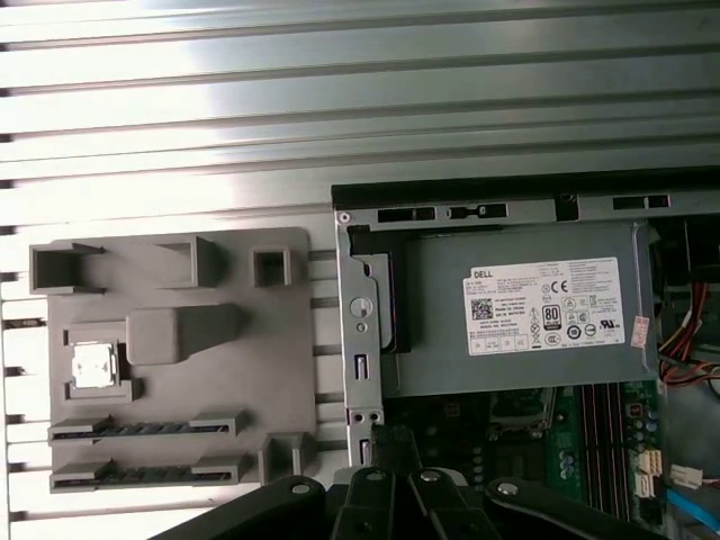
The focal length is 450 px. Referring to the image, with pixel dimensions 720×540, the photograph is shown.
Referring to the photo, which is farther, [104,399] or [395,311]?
[104,399]

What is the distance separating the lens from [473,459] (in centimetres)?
34.8

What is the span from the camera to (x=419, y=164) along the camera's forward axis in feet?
1.248

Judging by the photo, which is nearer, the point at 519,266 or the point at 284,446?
the point at 519,266

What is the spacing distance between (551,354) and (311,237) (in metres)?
0.222

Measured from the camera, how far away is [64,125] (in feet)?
1.246

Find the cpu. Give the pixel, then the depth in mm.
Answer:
[93,367], 352 mm

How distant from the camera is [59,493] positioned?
14.52 inches

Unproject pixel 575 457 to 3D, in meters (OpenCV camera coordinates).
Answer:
(0.173, 0.145, 0.353)

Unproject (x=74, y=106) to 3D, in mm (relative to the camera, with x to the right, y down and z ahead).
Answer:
(-247, -147, 380)

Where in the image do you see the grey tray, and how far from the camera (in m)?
(276, 360), 0.368 m

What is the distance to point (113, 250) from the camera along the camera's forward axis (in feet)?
1.212

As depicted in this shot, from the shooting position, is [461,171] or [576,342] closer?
[576,342]

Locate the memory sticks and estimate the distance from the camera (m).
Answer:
(146, 428), 0.352 m

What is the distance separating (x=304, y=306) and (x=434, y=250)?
0.584 feet

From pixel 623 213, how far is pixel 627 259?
0.95 inches

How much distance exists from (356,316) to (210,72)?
0.294 metres

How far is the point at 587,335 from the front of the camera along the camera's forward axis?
8.52 inches

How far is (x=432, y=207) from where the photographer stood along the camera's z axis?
0.684ft

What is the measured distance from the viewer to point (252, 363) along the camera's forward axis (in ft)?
1.204
